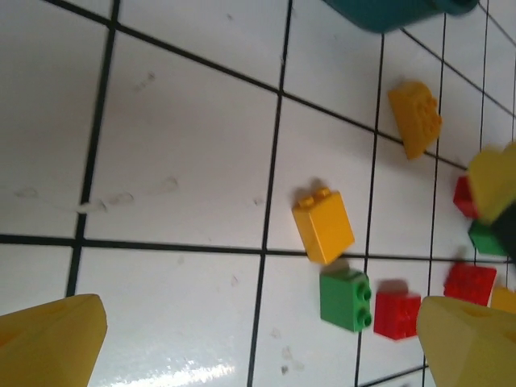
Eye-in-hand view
- If this photo were rotated 90 degrees clockwise, would the green brick at (x=344, y=289) be below or above the small glossy red plastic brick at (x=463, y=199)? Format: JSON
- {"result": "above"}
- To put the small glossy red plastic brick at (x=463, y=199) on the opposite side of the green brick at (x=344, y=289) in the camera's view, should it be moved left or right? Format: JSON
- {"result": "left"}
- Shifting my gaze from the red lego at (x=468, y=282) to the yellow brick at (x=319, y=214) in this shot, do my eyes move left or right? Format: JSON
- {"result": "left"}
- Starting a slow upward pan at the bottom of the picture, which would a viewer see before the other: the green brick at (x=344, y=289) or the yellow brick at (x=319, y=214)? Format: JSON
- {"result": "the green brick"}
- To make space for a caption beside the red lego at (x=468, y=282), away from the yellow brick at (x=319, y=214), should the image be padded on the left or right edge? Format: JSON
- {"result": "right"}
- Suppose a depth-based mist overlay is applied to the picture. Which of the red lego at (x=468, y=282) or the yellow brick at (x=319, y=214) would be hidden less by the mist? Format: JSON
- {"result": "the yellow brick"}
